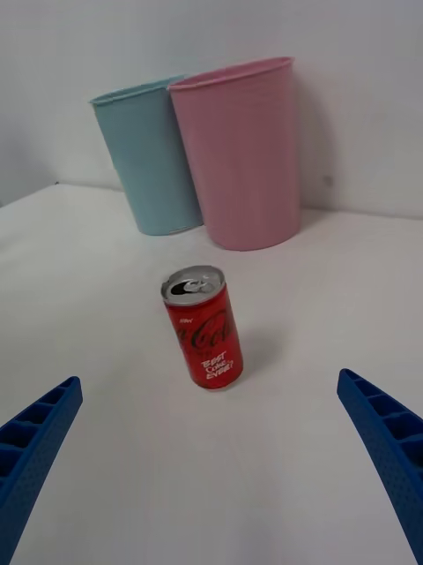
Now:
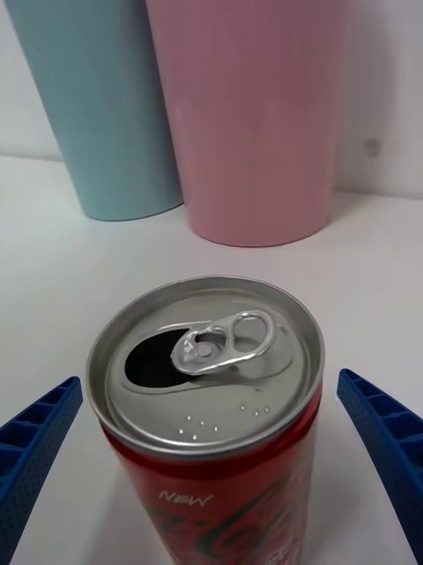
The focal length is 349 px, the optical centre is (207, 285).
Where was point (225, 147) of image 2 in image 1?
[222, 193]
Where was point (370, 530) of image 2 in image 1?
[269, 368]
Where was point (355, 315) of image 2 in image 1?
[292, 287]
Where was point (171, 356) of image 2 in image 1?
[183, 287]
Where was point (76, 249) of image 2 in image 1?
[136, 255]
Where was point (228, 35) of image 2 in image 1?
[219, 138]
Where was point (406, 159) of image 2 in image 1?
[349, 188]
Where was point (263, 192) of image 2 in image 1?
[247, 218]
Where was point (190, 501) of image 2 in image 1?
[187, 321]
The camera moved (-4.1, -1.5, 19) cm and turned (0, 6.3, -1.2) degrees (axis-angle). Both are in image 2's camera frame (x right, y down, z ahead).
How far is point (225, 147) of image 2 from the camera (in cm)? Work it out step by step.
Same point in image 1: (222, 193)
Lens distortion: small
With the camera's turn undone = (222, 193) rotated by (0, -6.3, 1.2) degrees = (186, 193)
Parallax in y = 193 - 147 = 46 px
Pixels from centre = 193 - 285 = -92 px
Depth = (focal length * move down - pixels from centre * move ahead) / parallax = (349 * (-1.5) - (-92) * 19) / 46 = (-523.5 - (-1748)) / 46 = 1224.5 / 46 = 26.6 cm
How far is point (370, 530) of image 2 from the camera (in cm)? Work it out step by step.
Same point in image 1: (269, 368)
Lens distortion: too large to triangulate
Depth by eye ~ 12.8 cm
